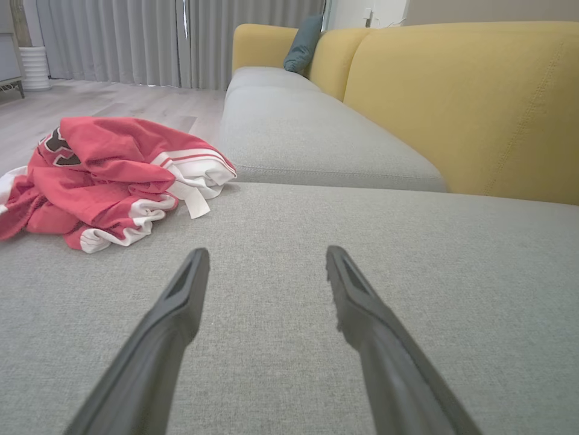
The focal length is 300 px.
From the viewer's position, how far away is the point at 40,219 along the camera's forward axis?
280mm

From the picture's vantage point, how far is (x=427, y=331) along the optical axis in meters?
0.241

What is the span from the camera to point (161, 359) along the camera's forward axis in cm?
6.3

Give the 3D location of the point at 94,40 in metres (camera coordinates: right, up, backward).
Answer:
(-2.090, 1.910, -3.022)

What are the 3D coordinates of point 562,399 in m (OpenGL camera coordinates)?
(0.196, -0.130, -0.208)

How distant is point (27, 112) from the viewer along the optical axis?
1.931m

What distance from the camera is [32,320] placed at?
0.665 feet

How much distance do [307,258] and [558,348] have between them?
0.722ft

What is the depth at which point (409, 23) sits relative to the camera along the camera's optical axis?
1.621 metres

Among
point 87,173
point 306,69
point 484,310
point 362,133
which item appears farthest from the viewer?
point 306,69

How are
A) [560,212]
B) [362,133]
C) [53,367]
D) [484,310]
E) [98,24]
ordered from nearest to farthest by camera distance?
[53,367] → [484,310] → [560,212] → [362,133] → [98,24]

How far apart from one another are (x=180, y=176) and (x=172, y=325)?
328 millimetres

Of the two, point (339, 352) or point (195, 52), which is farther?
point (195, 52)

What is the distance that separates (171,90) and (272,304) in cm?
350.9

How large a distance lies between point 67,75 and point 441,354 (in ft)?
13.991

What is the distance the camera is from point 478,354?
0.752ft

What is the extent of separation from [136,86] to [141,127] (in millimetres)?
3503

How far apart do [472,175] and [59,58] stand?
161.61 inches

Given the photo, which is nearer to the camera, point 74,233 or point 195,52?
point 74,233

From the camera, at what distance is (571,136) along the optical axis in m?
0.621

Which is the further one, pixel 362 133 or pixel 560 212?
pixel 362 133

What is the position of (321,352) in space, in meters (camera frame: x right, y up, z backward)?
(0.023, -0.099, -0.213)

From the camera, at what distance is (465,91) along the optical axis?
0.755 metres
